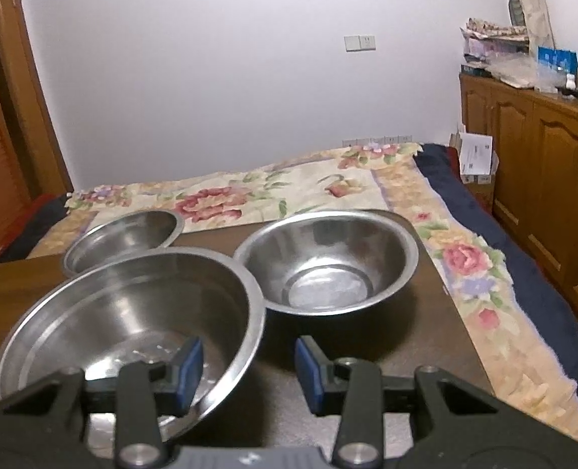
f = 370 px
Depth reading at the medium bowl located at (x=327, y=263) (feet)? Roughly is fine. Leave out the unit.
=> 1
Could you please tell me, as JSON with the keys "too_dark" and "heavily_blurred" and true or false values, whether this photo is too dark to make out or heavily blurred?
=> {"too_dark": false, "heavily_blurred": false}
the surface at (x=190, y=95) or the small shallow bowl located at (x=124, y=235) nearer to camera
=> small shallow bowl located at (x=124, y=235)
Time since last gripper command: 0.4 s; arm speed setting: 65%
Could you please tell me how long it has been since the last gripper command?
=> 0.4 seconds
Which one's nearer, the surface at (x=539, y=56) or the surface at (x=475, y=223)?
=> surface at (x=475, y=223)
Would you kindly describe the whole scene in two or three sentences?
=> Shiny metal bowls sit on a dark brown surface, with black gripper fingers reaching in from the bottom of the view. Behind them is a floral fabric with a dark blue border, in front of a plain pale wall. Wooden cabinets with various items on top stand at the right.
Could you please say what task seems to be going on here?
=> The gripper seems to be about to handle or arrange the metal bowls.
Which is farther from the spot the photo was taken from, the surface at (x=235, y=184) or the surface at (x=447, y=122)?
=> surface at (x=447, y=122)
